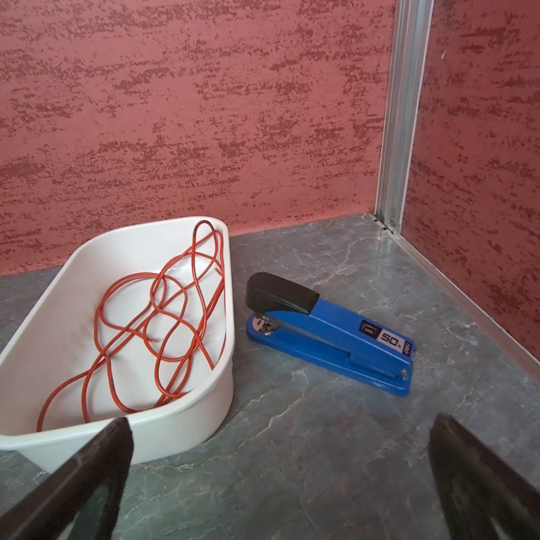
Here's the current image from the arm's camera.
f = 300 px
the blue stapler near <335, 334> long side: 141 millimeters
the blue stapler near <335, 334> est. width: 52 millimeters
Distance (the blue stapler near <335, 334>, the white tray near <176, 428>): 128 millimeters
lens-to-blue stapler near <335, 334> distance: 239 millimeters
